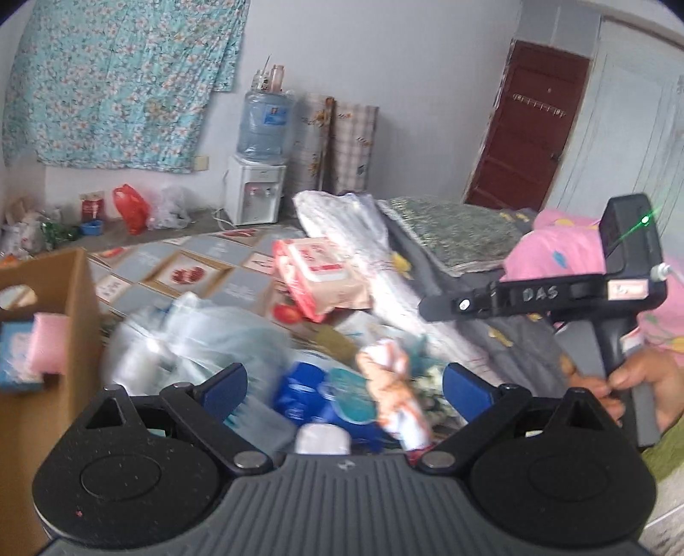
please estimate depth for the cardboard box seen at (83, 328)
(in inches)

9.8in

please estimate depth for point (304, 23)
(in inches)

50.7in

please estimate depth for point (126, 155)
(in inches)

50.1in

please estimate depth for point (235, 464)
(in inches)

2.3in

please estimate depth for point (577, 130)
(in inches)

68.6in

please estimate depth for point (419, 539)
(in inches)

1.6in

